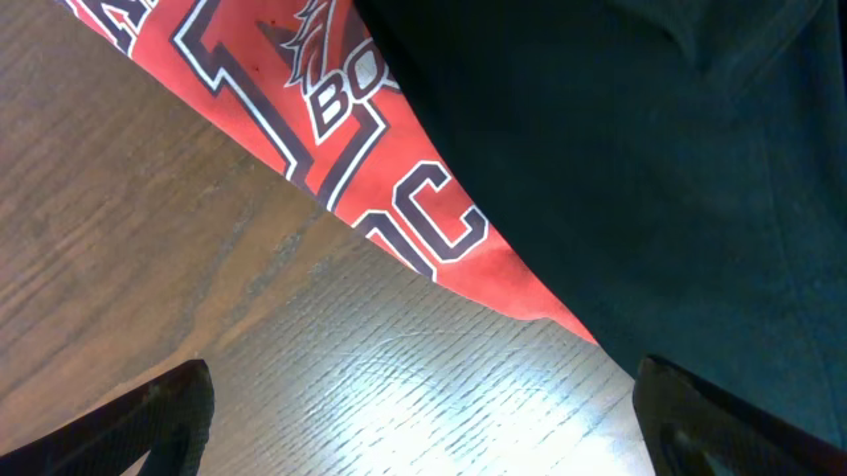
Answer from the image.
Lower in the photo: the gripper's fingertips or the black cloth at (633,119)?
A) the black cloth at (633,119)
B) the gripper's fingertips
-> B
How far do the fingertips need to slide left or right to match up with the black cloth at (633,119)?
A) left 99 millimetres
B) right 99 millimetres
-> B
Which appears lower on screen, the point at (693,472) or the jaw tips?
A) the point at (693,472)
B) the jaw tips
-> A
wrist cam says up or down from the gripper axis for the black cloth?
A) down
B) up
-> B
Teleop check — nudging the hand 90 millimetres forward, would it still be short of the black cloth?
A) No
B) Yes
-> B
